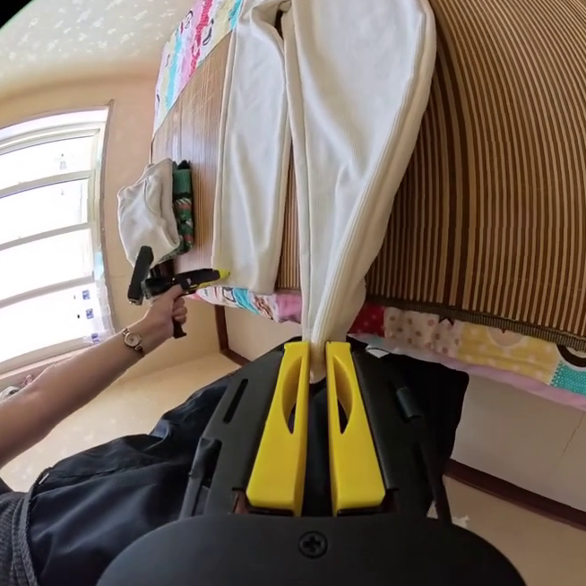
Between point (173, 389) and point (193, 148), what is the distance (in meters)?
1.381

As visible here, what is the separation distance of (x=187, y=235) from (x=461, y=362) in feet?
2.336

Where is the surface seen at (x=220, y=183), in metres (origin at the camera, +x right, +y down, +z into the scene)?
(-0.160, -0.250, 0.542)

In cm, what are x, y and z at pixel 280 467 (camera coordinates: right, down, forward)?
(-0.4, 4.7, 5.8)

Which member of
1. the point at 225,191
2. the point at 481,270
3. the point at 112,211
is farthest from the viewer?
the point at 112,211

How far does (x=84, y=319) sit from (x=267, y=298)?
5.482 feet

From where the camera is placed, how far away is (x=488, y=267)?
0.644ft

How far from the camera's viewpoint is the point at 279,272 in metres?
0.436

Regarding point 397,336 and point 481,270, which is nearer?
point 481,270

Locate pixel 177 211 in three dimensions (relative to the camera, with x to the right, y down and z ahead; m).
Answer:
(-0.332, -0.248, 0.695)

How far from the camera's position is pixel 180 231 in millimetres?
692

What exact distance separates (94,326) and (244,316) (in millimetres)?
1081

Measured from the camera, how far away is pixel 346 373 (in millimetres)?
94

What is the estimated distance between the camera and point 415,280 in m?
0.258

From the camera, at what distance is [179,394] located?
1408 millimetres

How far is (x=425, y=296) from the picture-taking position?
9.92 inches

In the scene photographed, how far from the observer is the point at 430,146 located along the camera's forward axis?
0.229 m

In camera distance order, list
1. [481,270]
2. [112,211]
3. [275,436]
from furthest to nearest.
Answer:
[112,211]
[481,270]
[275,436]

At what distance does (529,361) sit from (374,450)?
22.5 centimetres

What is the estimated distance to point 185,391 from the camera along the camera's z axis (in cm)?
145.6

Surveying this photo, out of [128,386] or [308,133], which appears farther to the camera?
[128,386]

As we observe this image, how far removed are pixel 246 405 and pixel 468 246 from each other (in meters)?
0.242

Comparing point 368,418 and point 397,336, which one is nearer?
point 368,418
